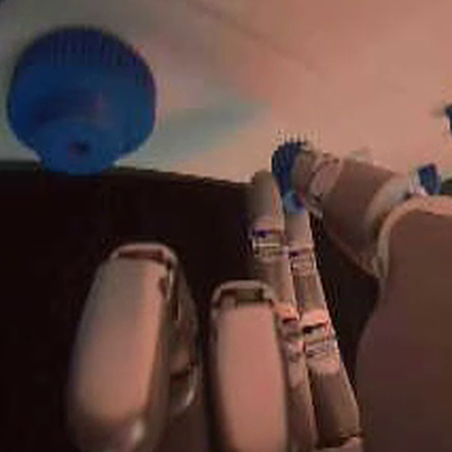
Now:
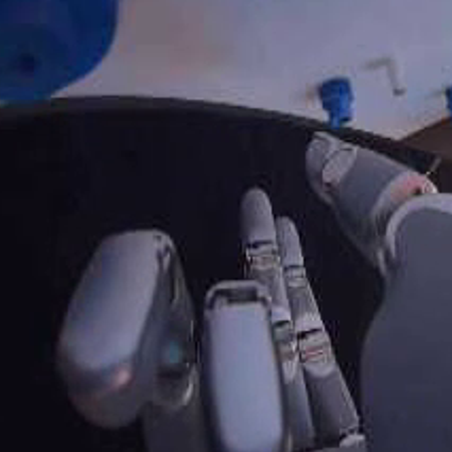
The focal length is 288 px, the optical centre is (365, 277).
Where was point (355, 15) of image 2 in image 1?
[338, 121]
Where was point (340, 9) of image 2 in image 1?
[326, 117]
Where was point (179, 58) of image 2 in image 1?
[196, 146]
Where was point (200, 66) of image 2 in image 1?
[212, 153]
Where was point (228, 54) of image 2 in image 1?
[236, 145]
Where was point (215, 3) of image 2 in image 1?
[229, 112]
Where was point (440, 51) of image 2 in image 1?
[409, 143]
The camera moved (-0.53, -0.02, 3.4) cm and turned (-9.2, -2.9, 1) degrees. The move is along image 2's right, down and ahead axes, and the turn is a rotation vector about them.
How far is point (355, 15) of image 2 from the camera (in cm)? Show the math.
Same point in image 1: (338, 121)
Lens distortion: too large to triangulate
Estimated depth ≈ 11.4 cm
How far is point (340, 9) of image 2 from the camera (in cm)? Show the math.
Same point in image 1: (326, 117)
Lens distortion: too large to triangulate
Estimated depth ≈ 10.7 cm
